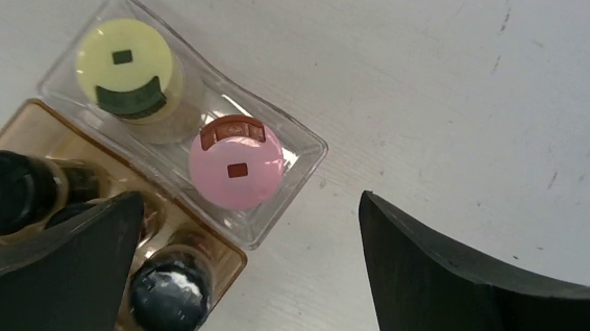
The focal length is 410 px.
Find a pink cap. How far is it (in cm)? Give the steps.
Location: (236, 160)
Edge pixels: (189, 161), (284, 161)
Apparent size = 284 - 189 = 95 px
Actual size ≈ 4.5 cm
Depth = focal length · actual size / apparent size = 410 · 4.5 / 95 = 19.4 cm
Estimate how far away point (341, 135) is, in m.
0.313
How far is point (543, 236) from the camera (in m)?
0.323
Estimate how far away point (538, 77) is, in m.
0.326
